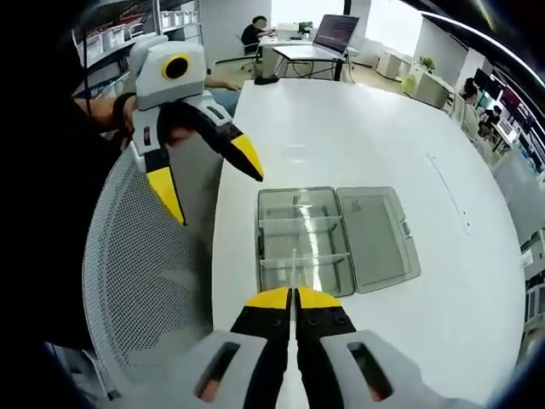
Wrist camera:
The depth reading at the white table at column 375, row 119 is 482 millimeters.
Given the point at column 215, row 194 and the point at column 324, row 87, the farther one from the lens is the point at column 324, row 87.
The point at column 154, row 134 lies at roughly 109 millimeters from the camera.
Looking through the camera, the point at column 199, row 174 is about 305 millimeters away.
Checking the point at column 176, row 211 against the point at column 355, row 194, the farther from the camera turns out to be the point at column 355, row 194.
